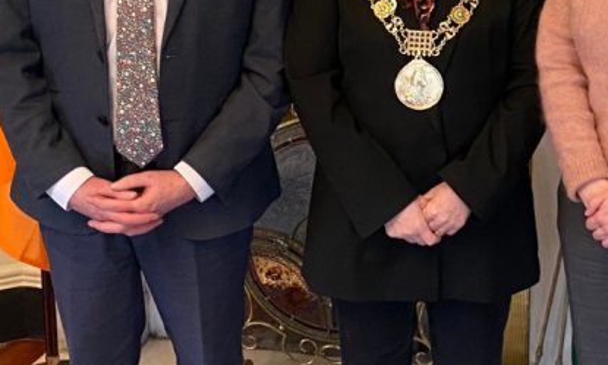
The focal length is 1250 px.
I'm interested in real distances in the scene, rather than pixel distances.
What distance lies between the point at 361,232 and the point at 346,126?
0.61 ft

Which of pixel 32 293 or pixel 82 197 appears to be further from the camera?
pixel 32 293

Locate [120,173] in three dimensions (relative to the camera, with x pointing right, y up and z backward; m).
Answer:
(-0.33, 0.02, -2.28)

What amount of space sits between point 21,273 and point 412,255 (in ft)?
6.34

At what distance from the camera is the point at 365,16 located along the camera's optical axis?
7.06ft

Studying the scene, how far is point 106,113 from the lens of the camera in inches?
87.8

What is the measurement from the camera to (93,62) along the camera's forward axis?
7.25 ft

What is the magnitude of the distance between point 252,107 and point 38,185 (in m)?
0.40

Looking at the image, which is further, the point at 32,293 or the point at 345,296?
the point at 32,293

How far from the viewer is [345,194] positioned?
2161 millimetres

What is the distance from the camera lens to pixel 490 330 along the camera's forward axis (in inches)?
90.1

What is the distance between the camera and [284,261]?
11.3ft

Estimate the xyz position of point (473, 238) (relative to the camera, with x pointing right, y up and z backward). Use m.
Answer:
(0.30, -0.10, -2.19)

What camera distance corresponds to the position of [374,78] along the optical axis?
85.1 inches

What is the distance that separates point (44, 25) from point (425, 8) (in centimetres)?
68

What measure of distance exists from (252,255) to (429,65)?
1.45m

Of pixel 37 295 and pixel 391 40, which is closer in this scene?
pixel 391 40

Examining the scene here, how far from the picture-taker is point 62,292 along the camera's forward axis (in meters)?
2.38

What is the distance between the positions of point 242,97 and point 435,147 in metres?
0.36

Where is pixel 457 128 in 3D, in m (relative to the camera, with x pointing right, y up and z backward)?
(0.27, 0.09, -2.16)

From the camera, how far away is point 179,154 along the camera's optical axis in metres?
2.26
